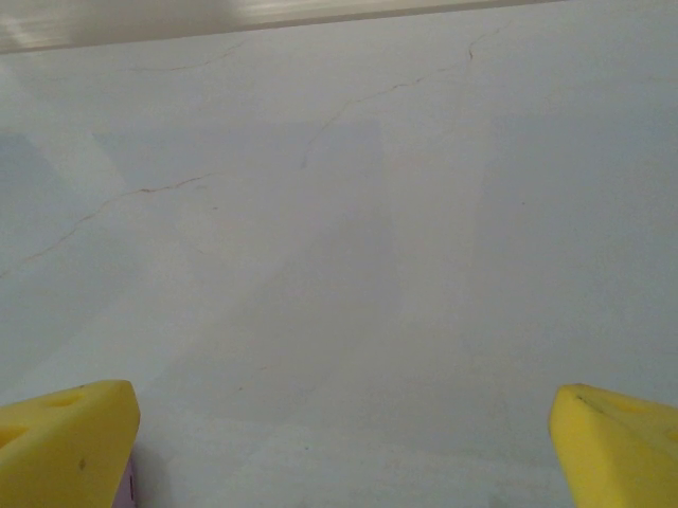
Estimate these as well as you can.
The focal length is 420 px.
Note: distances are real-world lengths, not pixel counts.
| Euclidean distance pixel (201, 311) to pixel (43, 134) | 264 millimeters |
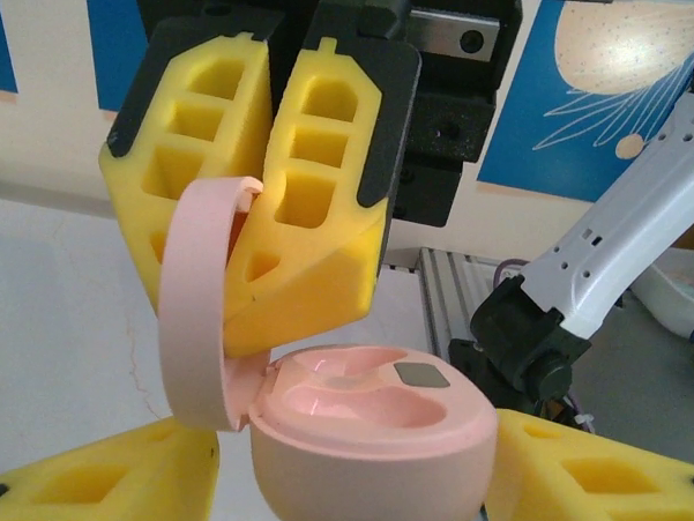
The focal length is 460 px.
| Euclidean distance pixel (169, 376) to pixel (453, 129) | 98 millimeters |
